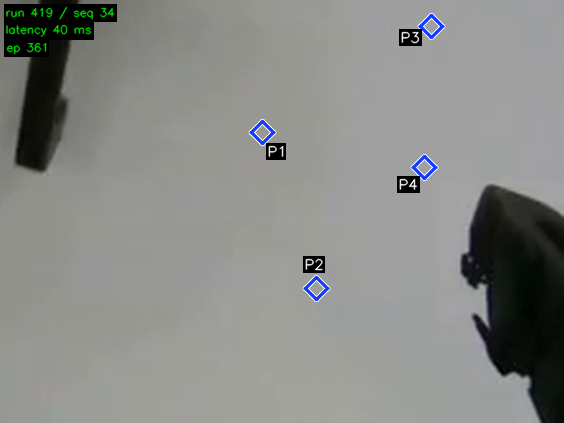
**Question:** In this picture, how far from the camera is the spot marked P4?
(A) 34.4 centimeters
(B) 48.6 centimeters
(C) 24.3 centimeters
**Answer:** (A)

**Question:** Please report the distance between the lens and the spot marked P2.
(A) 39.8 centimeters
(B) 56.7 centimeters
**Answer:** (A)

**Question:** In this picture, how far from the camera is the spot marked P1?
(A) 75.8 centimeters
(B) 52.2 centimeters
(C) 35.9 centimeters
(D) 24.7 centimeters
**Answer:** (C)

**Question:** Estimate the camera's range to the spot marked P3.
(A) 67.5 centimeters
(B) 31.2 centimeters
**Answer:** (B)

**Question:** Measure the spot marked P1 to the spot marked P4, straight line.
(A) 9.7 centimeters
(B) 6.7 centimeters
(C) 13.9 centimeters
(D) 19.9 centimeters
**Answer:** (B)

